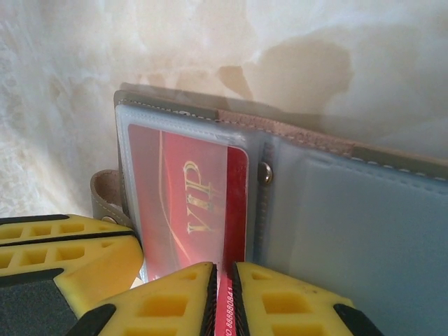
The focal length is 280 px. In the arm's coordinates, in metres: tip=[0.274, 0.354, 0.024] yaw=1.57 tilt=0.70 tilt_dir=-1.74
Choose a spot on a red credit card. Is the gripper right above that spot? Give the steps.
Red credit card: pixel (185, 197)
Spot straight below the gripper: (229, 272)
Gap right in the picture ≈ -0.019 m
Gap up in the picture ≈ 0.023 m
Picture right, in the arm's axes = (cos(yaw), sin(yaw)) = (cos(1.57), sin(1.57)) = (0.001, 1.000)
Picture up, in the arm's axes = (-sin(yaw), cos(yaw)) = (-1.000, 0.001)
Move = gap right * picture right + gap up * picture up = -0.019 * (0.001, 1.000) + 0.023 * (-1.000, 0.001) = (-0.023, -0.019) m
Goal = tip + move = (0.274, 0.354) + (-0.023, -0.019) = (0.251, 0.335) m
Distance to move = sqrt((-0.023)^2 + (-0.019)^2) = 0.030 m
Lined up (within 0.02 m)? 0.030 >= 0.02, so no
